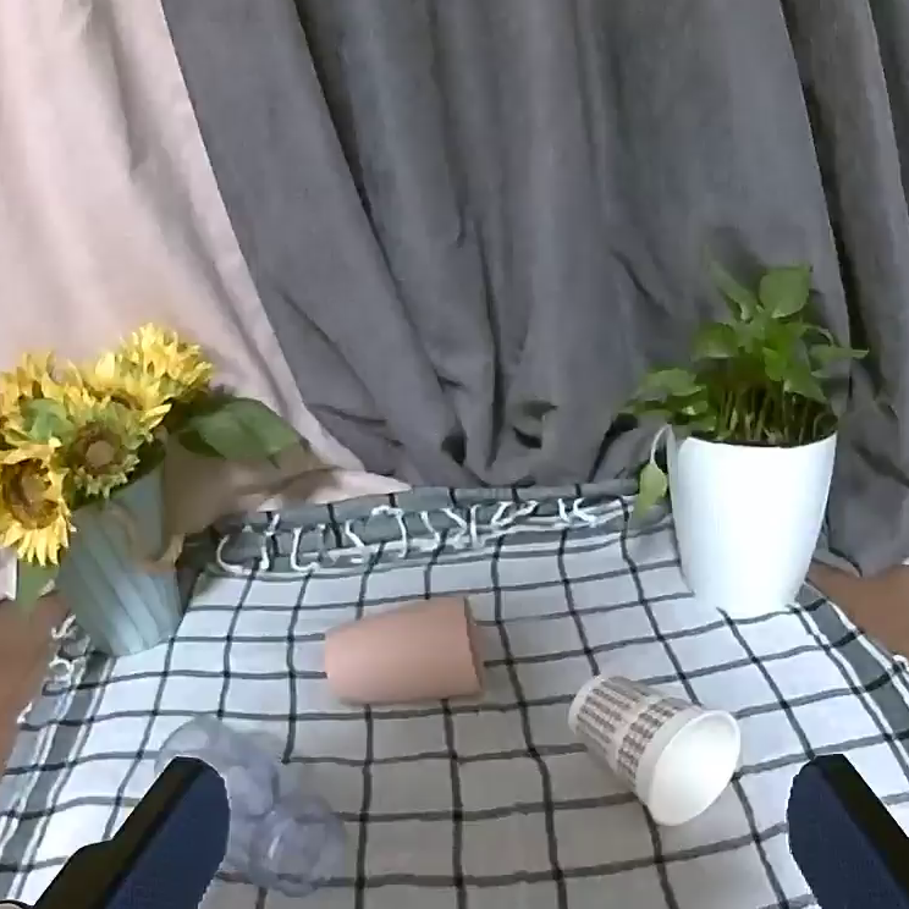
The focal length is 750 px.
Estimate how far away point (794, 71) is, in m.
0.490
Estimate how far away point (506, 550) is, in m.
0.739
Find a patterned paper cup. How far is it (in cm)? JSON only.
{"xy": [676, 750], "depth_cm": 40.3}
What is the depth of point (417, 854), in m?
0.425
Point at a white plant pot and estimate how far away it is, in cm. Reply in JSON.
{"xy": [750, 507], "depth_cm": 55.4}
